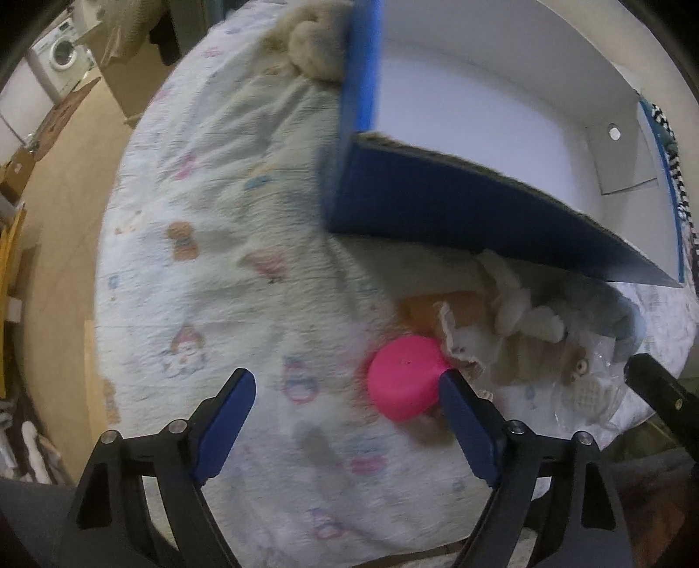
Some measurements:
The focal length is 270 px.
Of the surface at (429, 207) and the surface at (552, 146), the one in front from the camera's view is the surface at (429, 207).
Measured from the camera, the surface at (251, 494) is 0.120 m away.
The surface at (216, 504) has a depth from the camera of 0.113 m.
